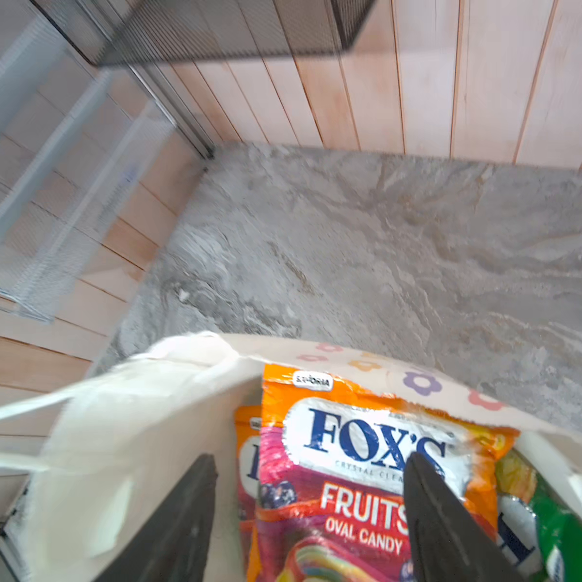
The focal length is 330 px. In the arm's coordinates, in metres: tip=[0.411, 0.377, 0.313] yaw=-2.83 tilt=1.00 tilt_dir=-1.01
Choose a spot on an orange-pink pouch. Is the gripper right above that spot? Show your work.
Orange-pink pouch: pixel (334, 509)
Spot straight below the gripper: (371, 474)
Error right in the image ≈ -0.019 m
Error up in the image ≈ -0.015 m
Image right, in the arm's axes = (cos(yaw), sin(yaw)) = (cos(-2.83), sin(-2.83)) = (-0.952, -0.307)
Image up, in the arm's axes = (-sin(yaw), cos(yaw)) = (0.307, -0.952)
Move = error right · image right + error up · image up = -0.019 · (-0.952, -0.307) + (-0.015) · (0.307, -0.952) = (0.013, 0.020) m
Goal = tip + move = (0.411, 0.377) + (0.013, 0.020) = (0.424, 0.397) m
Distance to move = √(0.013² + 0.020²) = 0.024 m
Lined up (within 0.02 m)? 0.024 ≥ 0.02, so no
